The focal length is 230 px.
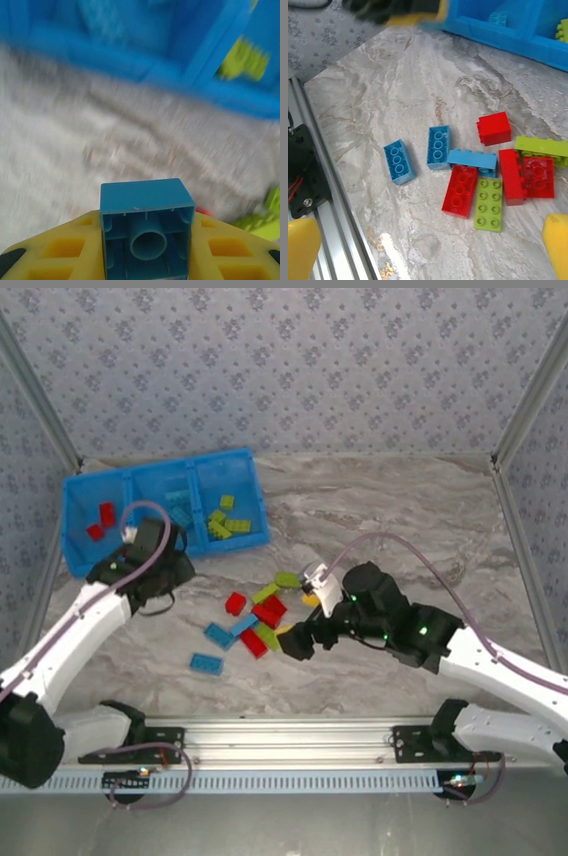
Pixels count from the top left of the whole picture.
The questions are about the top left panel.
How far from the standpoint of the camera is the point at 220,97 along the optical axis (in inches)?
8.78

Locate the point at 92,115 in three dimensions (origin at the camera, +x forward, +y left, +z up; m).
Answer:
(0.237, 0.048, 0.026)

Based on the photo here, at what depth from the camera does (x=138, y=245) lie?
0.08m

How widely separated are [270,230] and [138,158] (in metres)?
0.16

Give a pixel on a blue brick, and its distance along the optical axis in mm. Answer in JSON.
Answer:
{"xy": [147, 225], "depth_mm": 75}

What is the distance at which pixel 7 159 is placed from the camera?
8.36 inches

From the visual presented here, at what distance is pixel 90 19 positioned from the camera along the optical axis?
0.728 feet

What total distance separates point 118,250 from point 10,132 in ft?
0.61

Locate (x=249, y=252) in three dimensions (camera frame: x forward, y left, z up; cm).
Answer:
(6.0, -2.9, -3.0)

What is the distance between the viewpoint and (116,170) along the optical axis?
239mm

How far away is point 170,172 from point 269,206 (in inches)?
5.15

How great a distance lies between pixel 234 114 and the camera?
28.4cm

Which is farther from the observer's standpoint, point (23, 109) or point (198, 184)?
point (198, 184)

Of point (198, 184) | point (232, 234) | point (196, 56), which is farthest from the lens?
point (198, 184)

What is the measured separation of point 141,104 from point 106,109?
39mm

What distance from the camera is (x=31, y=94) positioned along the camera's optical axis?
223 millimetres

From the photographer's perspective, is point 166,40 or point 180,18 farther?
point 166,40

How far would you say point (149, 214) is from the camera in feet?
0.26
